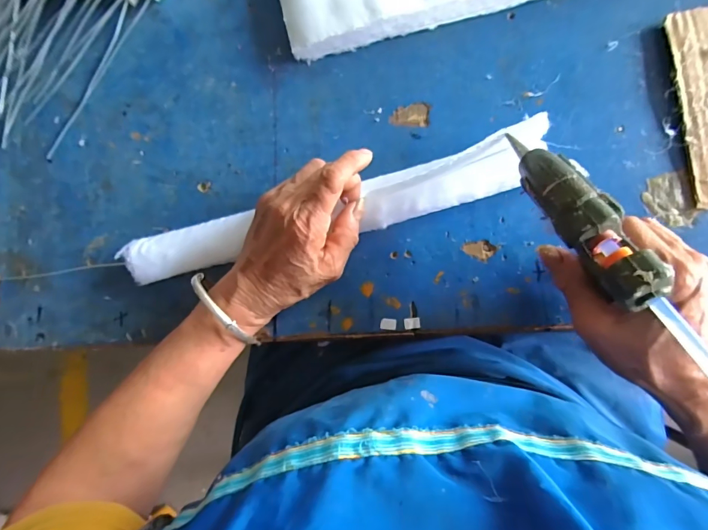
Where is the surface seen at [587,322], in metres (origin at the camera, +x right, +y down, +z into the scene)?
(0.141, 0.034, 0.230)

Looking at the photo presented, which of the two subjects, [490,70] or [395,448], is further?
[490,70]

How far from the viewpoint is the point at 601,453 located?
0.18 metres

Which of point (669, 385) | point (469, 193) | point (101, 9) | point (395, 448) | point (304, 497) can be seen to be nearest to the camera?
point (304, 497)

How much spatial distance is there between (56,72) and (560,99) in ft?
1.40

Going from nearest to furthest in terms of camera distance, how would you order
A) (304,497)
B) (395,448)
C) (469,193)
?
(304,497), (395,448), (469,193)

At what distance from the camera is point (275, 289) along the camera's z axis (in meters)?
0.27

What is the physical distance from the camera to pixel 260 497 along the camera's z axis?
0.17 metres

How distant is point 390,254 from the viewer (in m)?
0.31

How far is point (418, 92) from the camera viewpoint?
1.024 feet

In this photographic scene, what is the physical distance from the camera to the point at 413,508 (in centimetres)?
15.9

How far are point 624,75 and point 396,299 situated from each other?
0.812ft

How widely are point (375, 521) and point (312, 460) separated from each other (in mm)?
39

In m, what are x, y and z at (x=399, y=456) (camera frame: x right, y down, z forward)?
(0.021, 0.090, 0.178)

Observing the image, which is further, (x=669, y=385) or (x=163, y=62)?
(x=163, y=62)

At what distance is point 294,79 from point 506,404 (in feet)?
0.96

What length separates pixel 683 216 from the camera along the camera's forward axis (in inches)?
11.26

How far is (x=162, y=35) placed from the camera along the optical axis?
335mm

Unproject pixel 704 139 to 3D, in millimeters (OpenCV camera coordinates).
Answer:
(257, -93, 281)

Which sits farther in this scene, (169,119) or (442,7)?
(169,119)

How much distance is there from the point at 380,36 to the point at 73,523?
377mm

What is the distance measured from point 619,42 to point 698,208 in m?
0.14

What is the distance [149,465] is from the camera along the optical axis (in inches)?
10.39
